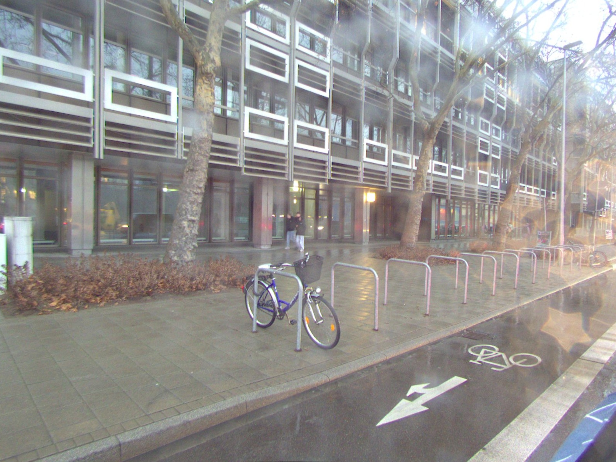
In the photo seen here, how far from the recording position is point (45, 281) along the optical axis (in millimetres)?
6454

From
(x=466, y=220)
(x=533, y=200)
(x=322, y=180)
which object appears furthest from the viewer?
(x=533, y=200)

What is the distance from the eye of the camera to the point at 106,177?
17845mm

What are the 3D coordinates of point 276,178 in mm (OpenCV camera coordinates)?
(-1580, -2472, 18771)

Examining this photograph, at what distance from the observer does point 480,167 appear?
33.8 meters

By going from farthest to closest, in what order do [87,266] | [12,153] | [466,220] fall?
1. [466,220]
2. [12,153]
3. [87,266]

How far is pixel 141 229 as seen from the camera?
87.0 feet

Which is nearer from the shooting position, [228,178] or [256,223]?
[256,223]

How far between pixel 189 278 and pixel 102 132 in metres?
6.74

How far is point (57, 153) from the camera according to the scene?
1182cm

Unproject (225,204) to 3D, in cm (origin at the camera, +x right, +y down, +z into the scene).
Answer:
(-416, -131, 1913)

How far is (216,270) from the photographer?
773 centimetres

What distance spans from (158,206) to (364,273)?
1003 centimetres

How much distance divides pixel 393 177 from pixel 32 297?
60.6 ft

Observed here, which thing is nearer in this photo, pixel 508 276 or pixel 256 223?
pixel 508 276

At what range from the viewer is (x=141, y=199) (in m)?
26.7

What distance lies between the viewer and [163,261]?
810 cm

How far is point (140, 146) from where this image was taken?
12521 mm

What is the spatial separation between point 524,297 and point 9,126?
44.0 ft

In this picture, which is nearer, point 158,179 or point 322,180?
point 158,179

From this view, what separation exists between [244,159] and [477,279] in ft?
31.5

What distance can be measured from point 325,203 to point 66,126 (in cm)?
1602

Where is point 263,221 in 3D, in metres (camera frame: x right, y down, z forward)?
(-1.99, -0.39, 16.86)
